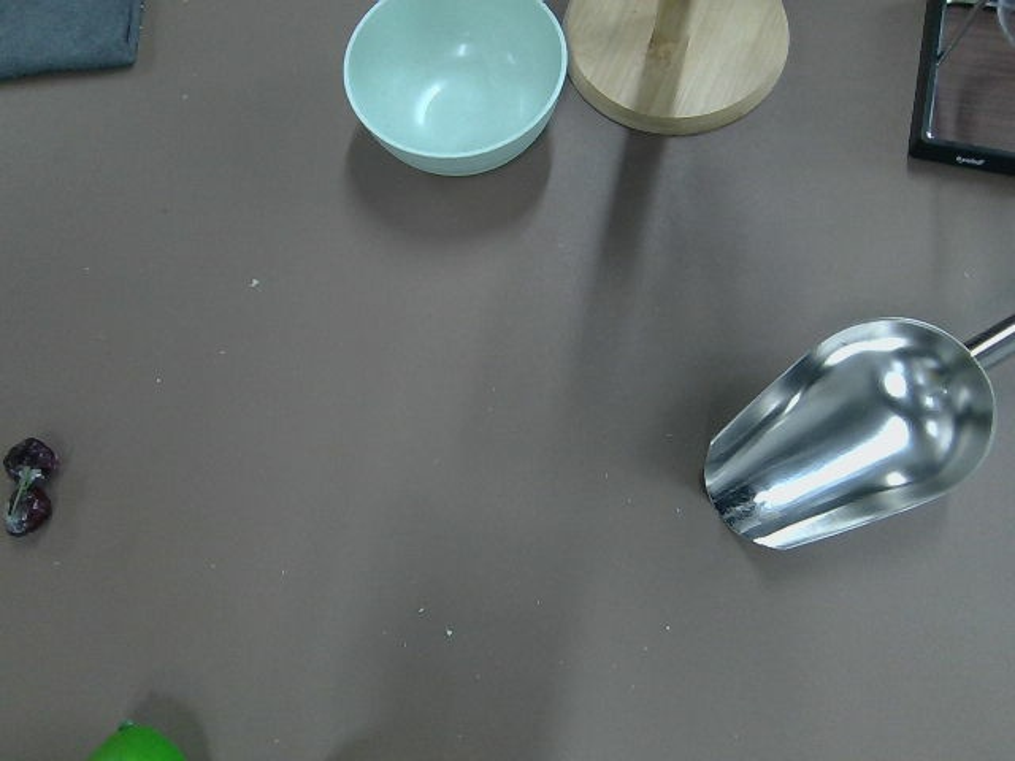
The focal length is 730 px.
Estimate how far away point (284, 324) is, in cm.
46.0
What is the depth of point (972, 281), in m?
0.439
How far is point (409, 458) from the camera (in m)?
0.430
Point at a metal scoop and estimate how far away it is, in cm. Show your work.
Position in the image: (879, 420)
Endpoints: (704, 479), (987, 380)
Size in the image = sqrt((987 - 704)^2 + (479 - 380)^2) = 300 px
Physical size ≈ 15.0 cm
Depth = focal length * physical size / size in the image = 730 * 15.0 / 300 = 36.5 cm
